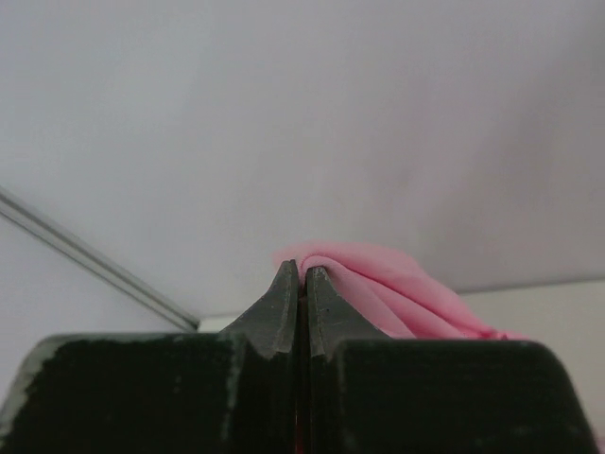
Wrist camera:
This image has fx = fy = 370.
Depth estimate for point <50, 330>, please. ~614 millimeters
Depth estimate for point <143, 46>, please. ~357 millimeters
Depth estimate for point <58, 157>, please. ~505 millimeters
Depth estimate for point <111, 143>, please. ~466 millimeters
